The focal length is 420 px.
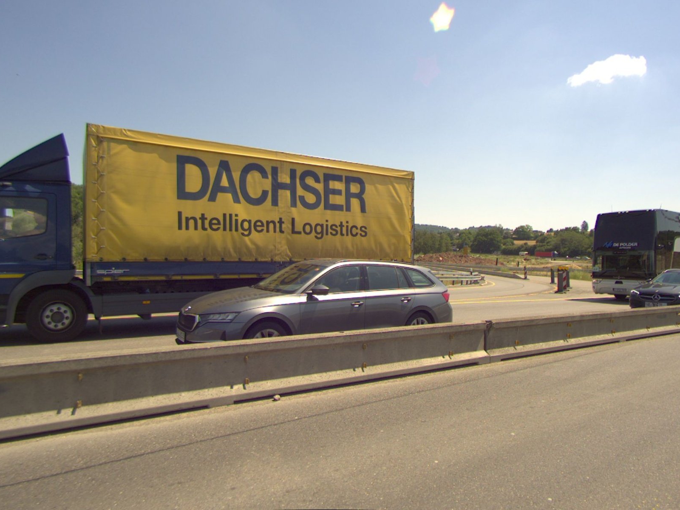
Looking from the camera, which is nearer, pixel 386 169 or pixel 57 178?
pixel 57 178

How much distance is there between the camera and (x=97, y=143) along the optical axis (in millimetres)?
7027

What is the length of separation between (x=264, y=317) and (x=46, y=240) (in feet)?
13.7

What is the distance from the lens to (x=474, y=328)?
624 cm

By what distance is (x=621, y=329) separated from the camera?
8.68 meters

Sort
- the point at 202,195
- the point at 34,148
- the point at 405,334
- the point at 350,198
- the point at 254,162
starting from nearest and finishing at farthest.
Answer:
1. the point at 405,334
2. the point at 34,148
3. the point at 202,195
4. the point at 254,162
5. the point at 350,198

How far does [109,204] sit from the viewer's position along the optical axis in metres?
7.10

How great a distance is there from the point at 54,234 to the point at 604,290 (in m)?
21.2

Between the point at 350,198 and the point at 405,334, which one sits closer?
the point at 405,334

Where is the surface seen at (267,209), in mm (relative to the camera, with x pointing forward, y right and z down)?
(8701, -1519, -918)

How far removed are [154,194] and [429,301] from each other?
5196mm

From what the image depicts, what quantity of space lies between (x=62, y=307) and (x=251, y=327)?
148 inches

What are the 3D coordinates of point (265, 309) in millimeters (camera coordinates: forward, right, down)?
(5442, -977, 683)

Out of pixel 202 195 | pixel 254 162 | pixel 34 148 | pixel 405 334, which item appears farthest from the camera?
pixel 254 162

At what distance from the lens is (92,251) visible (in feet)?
28.1

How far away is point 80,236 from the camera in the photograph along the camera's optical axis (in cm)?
701

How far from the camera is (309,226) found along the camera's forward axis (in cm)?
915

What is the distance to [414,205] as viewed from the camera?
1095 cm

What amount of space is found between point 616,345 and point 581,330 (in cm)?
63

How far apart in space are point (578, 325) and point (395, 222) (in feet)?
14.9

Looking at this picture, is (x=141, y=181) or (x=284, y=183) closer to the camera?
(x=141, y=181)

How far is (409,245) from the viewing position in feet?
35.7

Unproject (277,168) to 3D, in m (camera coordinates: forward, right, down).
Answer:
(8.83, -1.33, -1.75)
